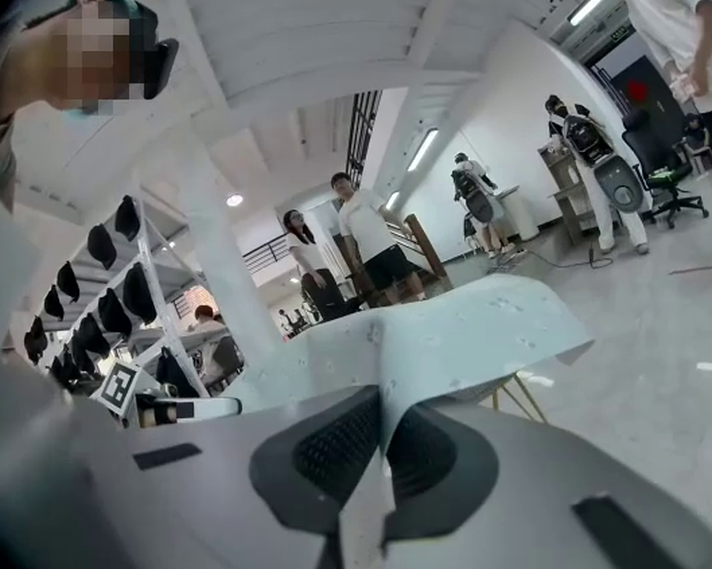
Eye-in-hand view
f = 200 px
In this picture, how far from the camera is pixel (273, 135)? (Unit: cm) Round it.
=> 556
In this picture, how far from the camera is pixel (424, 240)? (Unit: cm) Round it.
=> 349
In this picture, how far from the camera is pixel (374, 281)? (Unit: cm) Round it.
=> 211
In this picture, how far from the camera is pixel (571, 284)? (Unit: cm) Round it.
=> 119
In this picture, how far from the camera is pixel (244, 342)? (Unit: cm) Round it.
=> 124
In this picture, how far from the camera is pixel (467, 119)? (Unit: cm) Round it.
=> 254
